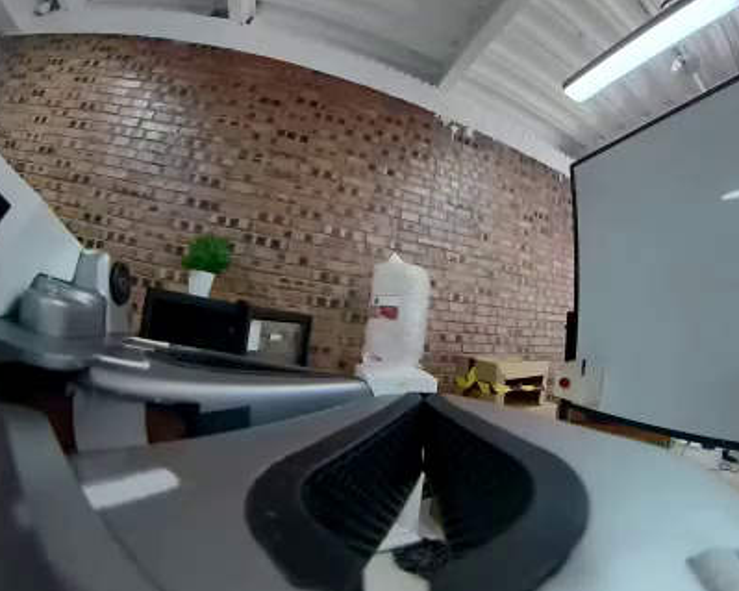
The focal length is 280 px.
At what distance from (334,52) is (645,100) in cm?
250.7

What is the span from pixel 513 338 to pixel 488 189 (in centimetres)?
103.4

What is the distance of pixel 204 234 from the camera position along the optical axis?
1.27 m

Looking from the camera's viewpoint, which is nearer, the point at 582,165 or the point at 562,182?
the point at 582,165

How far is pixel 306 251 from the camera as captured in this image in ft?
4.59

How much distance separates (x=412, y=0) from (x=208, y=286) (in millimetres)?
1931

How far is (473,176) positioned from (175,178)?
68.33 inches

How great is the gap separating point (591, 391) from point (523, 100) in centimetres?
228.1

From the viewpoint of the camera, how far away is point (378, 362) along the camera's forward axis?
3.862 ft

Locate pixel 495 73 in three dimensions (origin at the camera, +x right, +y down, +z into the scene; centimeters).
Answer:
(87.4, -165.4, 154.6)

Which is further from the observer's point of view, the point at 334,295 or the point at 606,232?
the point at 334,295

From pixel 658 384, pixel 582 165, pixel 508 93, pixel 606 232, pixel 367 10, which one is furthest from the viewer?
pixel 508 93

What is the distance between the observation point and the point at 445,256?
1593 millimetres

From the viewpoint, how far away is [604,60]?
2.678 feet

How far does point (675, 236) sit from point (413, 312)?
96.7 cm

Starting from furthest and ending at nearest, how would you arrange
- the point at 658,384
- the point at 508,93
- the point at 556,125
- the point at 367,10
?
the point at 556,125, the point at 508,93, the point at 367,10, the point at 658,384

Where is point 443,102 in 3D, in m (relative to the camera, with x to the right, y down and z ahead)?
(0.472, -1.344, 1.628)

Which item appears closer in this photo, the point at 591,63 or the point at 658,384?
the point at 658,384

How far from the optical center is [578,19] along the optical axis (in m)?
0.90

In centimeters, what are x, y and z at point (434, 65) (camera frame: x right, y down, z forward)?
(40.8, -168.3, 161.4)

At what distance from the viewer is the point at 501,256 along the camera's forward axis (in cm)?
170.0

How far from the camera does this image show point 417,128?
1.57 m

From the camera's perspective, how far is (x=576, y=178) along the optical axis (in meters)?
0.79
